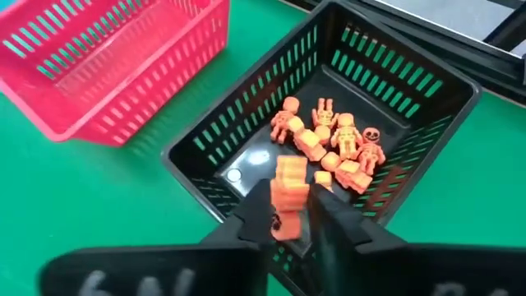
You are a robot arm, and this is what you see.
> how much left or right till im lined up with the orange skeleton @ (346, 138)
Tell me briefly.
It comes to 44 mm right.
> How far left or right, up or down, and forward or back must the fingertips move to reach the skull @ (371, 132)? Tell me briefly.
I'd say 63 mm right, 2 mm up and 80 mm forward.
